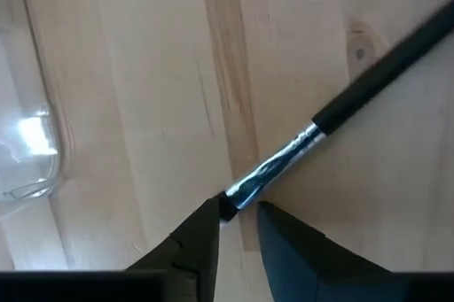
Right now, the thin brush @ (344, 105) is 2.1 in from the gripper tips.
